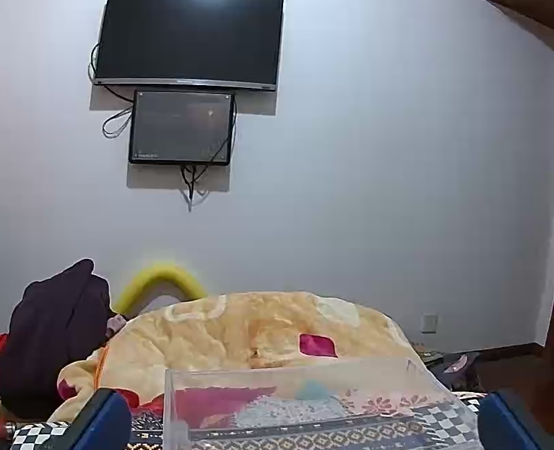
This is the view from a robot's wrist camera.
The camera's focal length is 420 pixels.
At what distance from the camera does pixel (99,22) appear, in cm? Estimated at 150.3 cm.
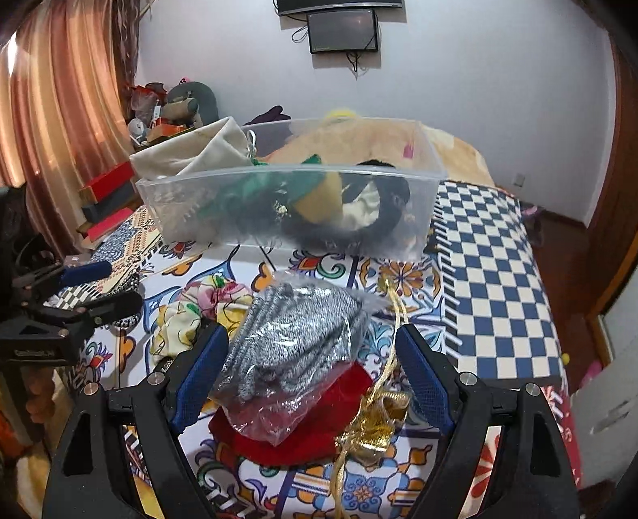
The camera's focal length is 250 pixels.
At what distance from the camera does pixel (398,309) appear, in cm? Estimated at 15.1 cm.
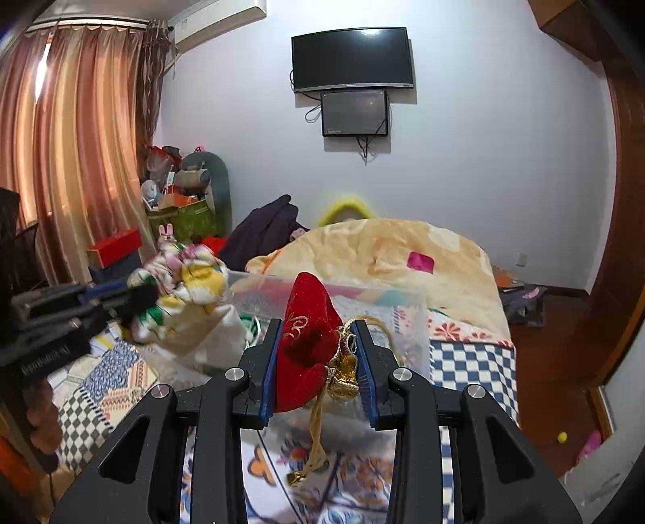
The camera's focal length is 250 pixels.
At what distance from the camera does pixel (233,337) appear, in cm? Estimated at 20.1 cm.
